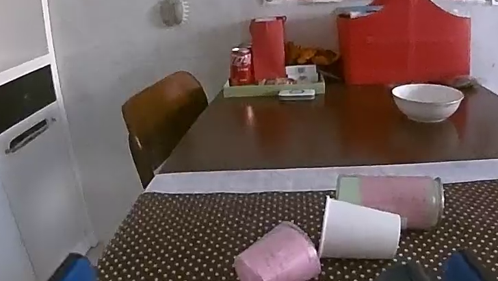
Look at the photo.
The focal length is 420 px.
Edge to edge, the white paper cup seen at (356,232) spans 59 mm.
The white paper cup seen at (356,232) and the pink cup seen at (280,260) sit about 97 mm from each other.
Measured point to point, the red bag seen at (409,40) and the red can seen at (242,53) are 519 mm apart.
